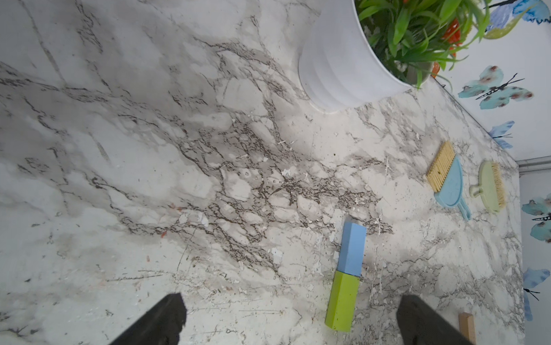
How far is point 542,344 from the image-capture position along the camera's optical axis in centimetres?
54.3

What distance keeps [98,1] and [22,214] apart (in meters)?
0.171

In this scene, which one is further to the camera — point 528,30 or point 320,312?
point 528,30

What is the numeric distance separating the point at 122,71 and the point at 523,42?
24.69 inches

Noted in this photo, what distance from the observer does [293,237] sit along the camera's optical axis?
26.4cm

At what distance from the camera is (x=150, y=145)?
21.1 cm

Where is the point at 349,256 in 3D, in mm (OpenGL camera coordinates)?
(94, -100, -280)

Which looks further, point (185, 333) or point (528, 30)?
point (528, 30)

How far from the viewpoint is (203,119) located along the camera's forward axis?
0.235 metres

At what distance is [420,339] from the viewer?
0.074m

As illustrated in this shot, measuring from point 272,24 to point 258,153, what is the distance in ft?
0.520

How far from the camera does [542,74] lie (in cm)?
42.5

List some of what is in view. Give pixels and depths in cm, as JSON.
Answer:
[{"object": "green bar", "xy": [343, 300], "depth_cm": 26.7}]

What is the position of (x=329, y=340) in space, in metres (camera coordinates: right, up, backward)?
(0.066, -0.192, -0.270)

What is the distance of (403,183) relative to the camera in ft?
1.214

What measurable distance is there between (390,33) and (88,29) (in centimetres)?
25.3

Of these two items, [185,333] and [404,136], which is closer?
[185,333]

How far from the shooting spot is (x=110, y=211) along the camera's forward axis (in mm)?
193
